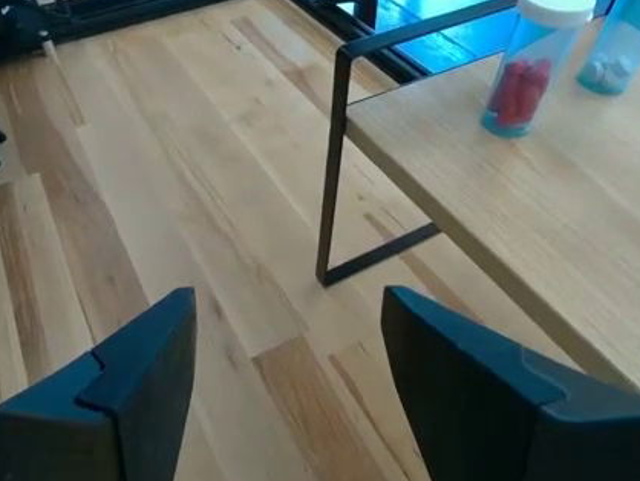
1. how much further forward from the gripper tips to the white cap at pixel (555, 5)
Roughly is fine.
approx. 4 in
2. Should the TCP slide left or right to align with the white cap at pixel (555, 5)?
right
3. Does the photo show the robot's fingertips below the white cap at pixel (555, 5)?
yes
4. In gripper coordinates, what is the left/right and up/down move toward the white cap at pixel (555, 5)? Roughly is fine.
right by 4 in, up by 3 in
